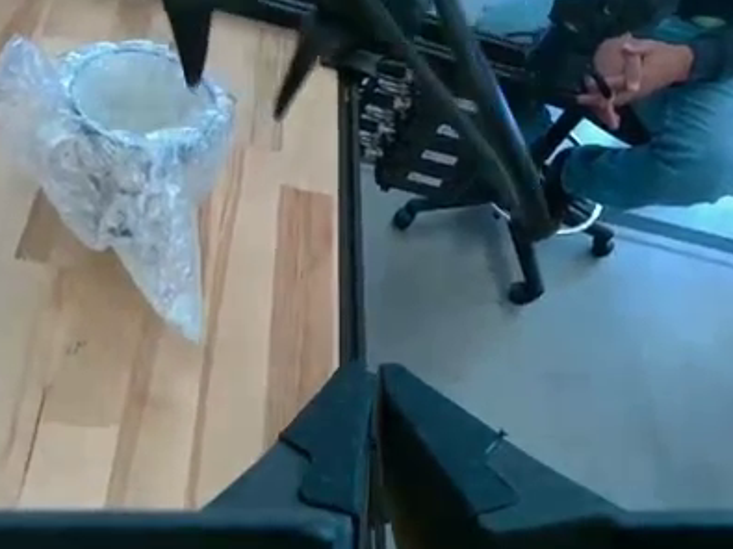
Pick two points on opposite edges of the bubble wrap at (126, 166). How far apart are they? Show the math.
Actual size ≈ 12.4 cm
Edge pixels: (68, 229), (206, 81)
Size in the image = √((206 − 68)² + (229 − 81)²) = 202 px
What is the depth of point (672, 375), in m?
1.618
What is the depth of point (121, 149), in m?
0.335
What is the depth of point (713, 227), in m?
2.046
